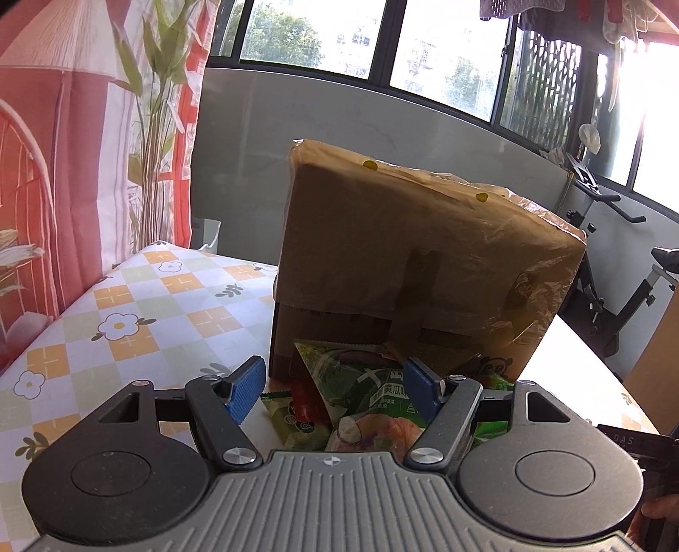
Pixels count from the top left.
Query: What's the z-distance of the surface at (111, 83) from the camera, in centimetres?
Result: roughly 31.1 centimeters
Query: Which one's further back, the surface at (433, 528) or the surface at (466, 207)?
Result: the surface at (466, 207)
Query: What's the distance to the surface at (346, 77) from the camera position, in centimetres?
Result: roughly 132.4 centimeters
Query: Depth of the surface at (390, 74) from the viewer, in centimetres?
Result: roughly 135.2 centimeters
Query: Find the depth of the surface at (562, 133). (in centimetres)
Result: roughly 162.3 centimeters
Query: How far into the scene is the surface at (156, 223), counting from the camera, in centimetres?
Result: roughly 61.2 centimeters
